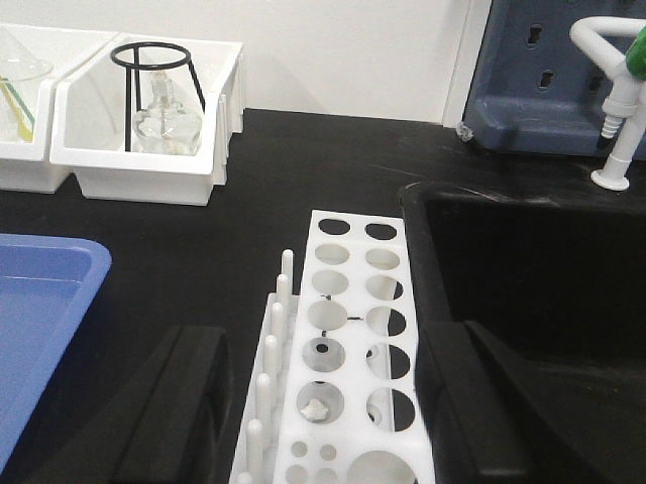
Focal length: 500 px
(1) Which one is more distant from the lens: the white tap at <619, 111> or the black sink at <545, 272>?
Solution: the black sink
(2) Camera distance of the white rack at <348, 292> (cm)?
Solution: about 30 cm
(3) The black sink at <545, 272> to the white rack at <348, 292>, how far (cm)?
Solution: about 44 cm
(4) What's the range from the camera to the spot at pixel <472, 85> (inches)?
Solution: about 28 in
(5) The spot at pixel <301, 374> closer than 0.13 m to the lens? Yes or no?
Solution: no
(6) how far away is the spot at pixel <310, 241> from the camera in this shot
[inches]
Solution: about 13 in
